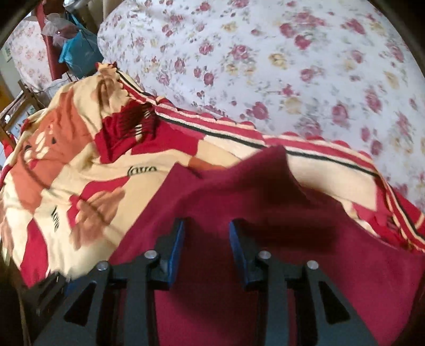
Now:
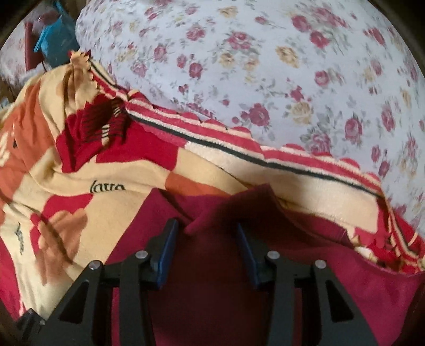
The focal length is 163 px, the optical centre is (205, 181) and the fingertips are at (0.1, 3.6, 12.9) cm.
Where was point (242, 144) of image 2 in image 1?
[248, 134]
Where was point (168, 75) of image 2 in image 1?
[187, 84]
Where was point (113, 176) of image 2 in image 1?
[145, 163]
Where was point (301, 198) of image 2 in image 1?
[300, 177]
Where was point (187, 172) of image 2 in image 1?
[205, 156]
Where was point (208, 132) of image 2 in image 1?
[222, 127]
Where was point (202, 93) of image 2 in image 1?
[215, 96]
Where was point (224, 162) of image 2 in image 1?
[234, 149]
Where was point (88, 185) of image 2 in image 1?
[125, 171]
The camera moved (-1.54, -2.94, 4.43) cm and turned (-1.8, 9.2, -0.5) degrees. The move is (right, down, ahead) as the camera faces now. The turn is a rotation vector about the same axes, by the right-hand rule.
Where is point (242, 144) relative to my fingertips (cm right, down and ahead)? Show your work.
In image 1: (248, 134)
Lens distortion: small
Without the rotation = (248, 134) rotated by (1.8, -9.2, 0.5) degrees = (222, 130)
Disparity in x = 222 - 242 = -20 px
Pixels from centre = 222 - 205 = 17 px
Depth = (focal length × move right - pixels from centre × move ahead) / disparity = (163 × (-1.54) - 17 × 4.43) / (-20) = (-251.02 - 75.31) / (-20) = -326.33 / (-20) = 16.3 cm
Right of the camera ≈ 3.8 cm
Down from the camera ≈ -3.9 cm
From the fingertips = (right, down, depth) - fingertips = (3.8, -3.9, 16.3) - (0.1, 3.6, 12.9) = (3.7, -7.5, 3.4) cm
Between the fingers? no
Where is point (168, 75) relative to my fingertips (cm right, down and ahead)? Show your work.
In image 1: (187, 84)
Lens distortion: too large to triangulate
Depth ≈ 18.0 cm
Right of the camera ≈ -5.0 cm
Down from the camera ≈ -14.1 cm
From the fingertips = (right, down, depth) - fingertips = (-5.0, -14.1, 18.0) - (0.1, 3.6, 12.9) = (-5.1, -17.7, 5.1) cm
Between the fingers? no
